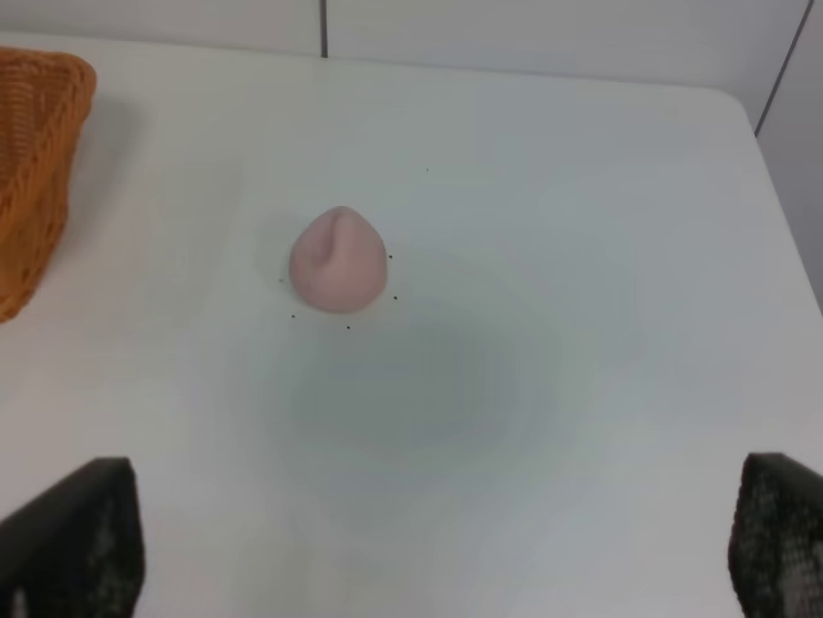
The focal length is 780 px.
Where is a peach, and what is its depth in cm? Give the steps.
Pixel: (338, 259)
Edge pixels: (303, 301), (374, 230)
Apparent size = √((374 - 303)² + (301 - 230)²) = 100 px
Physical size ≈ 6.4 cm
Distance = focal length × physical size / apparent size = 780 × 6.4 / 100 = 49.9 cm
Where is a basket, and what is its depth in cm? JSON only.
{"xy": [32, 168], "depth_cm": 45.0}
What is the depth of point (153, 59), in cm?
67.5
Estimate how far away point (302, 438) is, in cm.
43.5
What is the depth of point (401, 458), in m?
0.43
